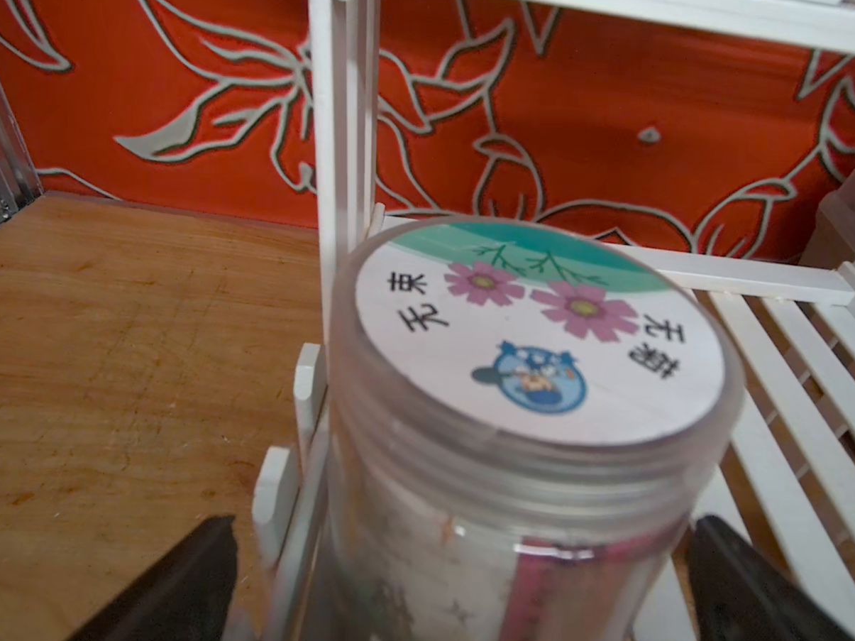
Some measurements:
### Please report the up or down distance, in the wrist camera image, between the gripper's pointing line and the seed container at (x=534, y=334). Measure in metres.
Up 0.033 metres

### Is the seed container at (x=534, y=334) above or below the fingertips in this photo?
Above

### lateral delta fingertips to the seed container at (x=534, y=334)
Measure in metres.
Right 0.016 metres

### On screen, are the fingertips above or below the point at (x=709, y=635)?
Above

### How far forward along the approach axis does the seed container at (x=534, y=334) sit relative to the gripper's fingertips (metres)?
0.018 metres

